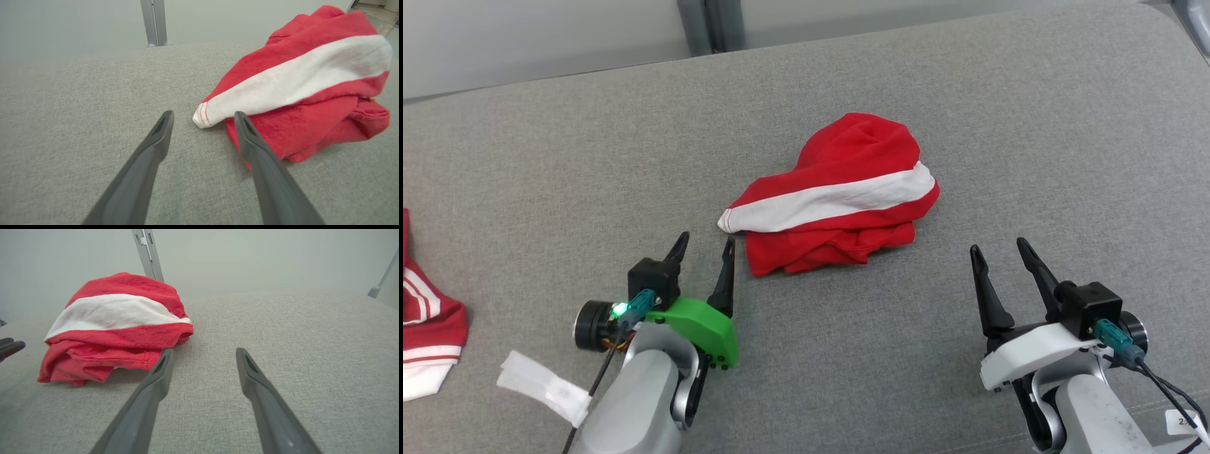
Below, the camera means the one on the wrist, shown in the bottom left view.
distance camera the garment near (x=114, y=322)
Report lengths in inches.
6.5
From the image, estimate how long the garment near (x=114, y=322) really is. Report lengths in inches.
7.0
